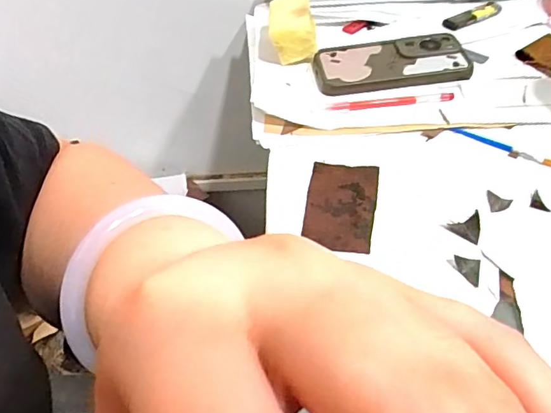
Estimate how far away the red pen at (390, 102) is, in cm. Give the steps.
Opposite edges: (325, 108), (454, 97)
Real size across the view ~ 12.9 cm
Apparent size = sqrt((454 - 325)**2 + (108 - 97)**2) = 129 px
Focal length ~ 500 px
Distance from the camera = focal length * real size / apparent size = 500 * 12.9 / 129 = 50.0 cm
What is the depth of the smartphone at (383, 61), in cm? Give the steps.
Opposite edges: (314, 74), (468, 56)
Real size across the view ~ 16.7 cm
Apparent size = sqrt((468 - 314)**2 + (74 - 56)**2) = 155 px
Distance from the camera = focal length * real size / apparent size = 500 * 16.7 / 155 = 53.9 cm
